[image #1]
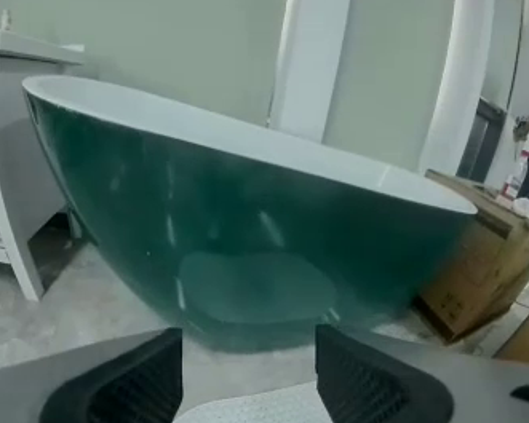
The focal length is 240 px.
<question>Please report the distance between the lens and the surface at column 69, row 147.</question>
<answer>about 258 mm</answer>
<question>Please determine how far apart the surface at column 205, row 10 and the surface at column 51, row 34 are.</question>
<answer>about 718 mm</answer>
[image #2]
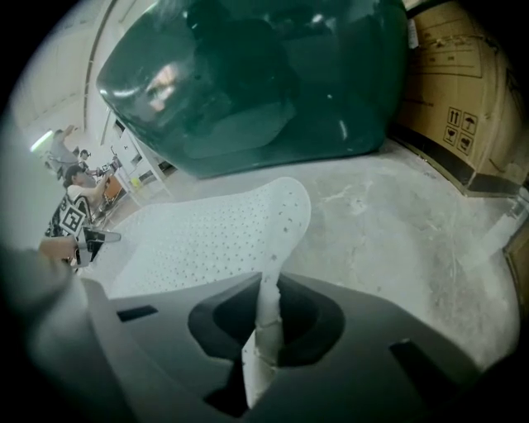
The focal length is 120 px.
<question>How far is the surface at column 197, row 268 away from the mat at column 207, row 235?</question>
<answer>about 65 mm</answer>
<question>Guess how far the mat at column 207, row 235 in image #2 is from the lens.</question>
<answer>about 221 mm</answer>
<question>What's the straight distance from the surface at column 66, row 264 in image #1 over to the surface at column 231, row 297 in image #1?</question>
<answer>about 804 mm</answer>
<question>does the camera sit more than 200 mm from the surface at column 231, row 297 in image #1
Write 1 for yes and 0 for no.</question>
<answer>1</answer>
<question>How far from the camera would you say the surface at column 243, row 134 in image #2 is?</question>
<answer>about 281 mm</answer>
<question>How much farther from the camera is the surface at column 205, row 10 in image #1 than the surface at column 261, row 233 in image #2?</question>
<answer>646 mm</answer>
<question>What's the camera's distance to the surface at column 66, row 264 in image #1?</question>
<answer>about 780 mm</answer>
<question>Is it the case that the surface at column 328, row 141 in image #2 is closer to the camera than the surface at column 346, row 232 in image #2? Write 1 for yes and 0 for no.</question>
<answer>0</answer>
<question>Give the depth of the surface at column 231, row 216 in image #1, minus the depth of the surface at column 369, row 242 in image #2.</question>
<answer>195 mm</answer>
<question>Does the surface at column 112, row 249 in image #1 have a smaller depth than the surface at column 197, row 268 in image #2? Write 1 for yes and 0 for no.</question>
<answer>0</answer>
